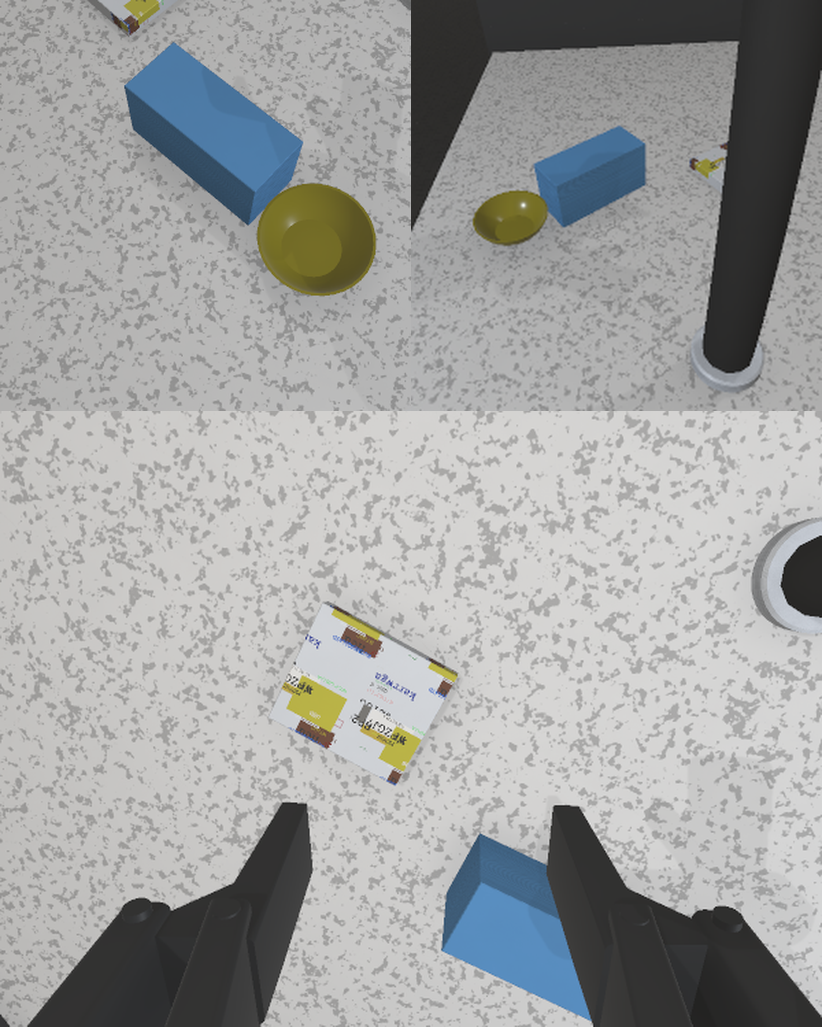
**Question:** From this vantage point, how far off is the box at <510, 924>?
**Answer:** approx. 466 mm

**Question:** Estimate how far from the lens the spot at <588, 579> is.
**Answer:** approx. 482 mm

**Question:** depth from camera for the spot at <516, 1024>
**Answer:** approx. 597 mm

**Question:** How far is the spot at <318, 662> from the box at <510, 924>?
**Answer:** approx. 276 mm

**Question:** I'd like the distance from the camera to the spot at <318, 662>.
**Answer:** approx. 502 mm

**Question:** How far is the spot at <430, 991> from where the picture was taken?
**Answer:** approx. 599 mm

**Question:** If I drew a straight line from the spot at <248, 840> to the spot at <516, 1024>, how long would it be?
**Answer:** approx. 343 mm

